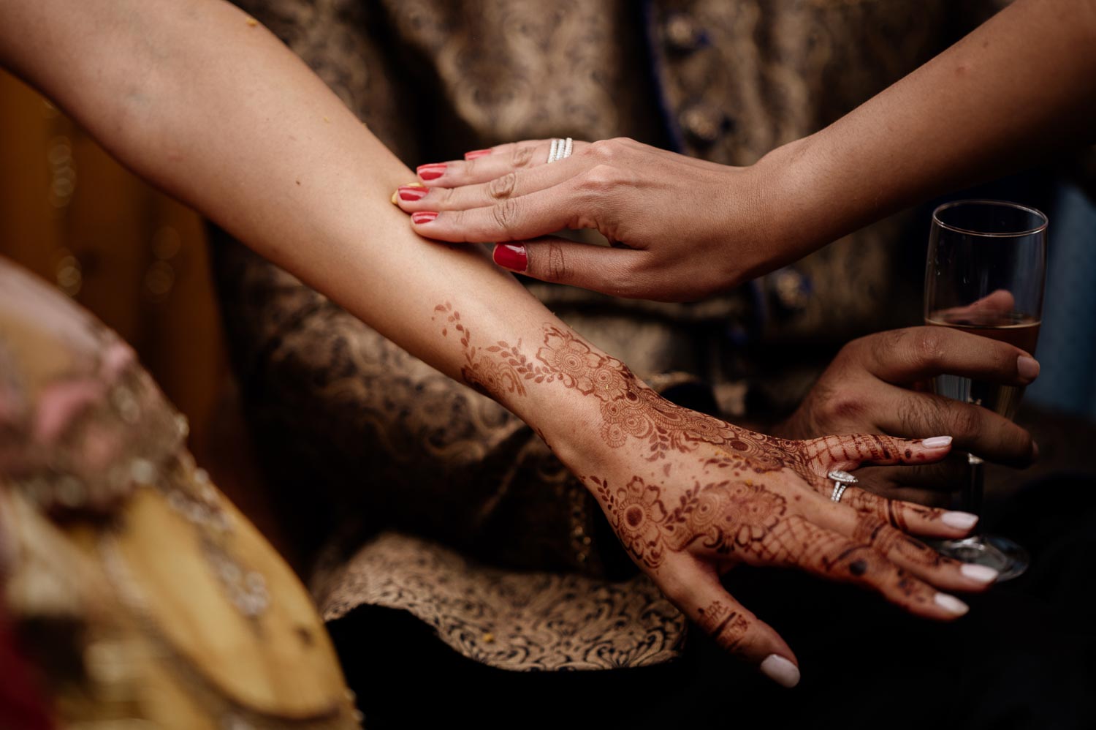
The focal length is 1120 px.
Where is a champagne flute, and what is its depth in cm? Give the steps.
Location: (994, 309)
Endpoints: (984, 200), (997, 578)
Span in pixels = sqrt((997 - 984)**2 + (578 - 200)**2) = 378 px
Actual span ~ 18.5 cm
Depth = focal length * actual span / span in pixels = 1120 * 18.5 / 378 = 54.8 cm
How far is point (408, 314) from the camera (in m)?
0.56
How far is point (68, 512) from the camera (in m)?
0.35
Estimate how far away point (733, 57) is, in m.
0.74
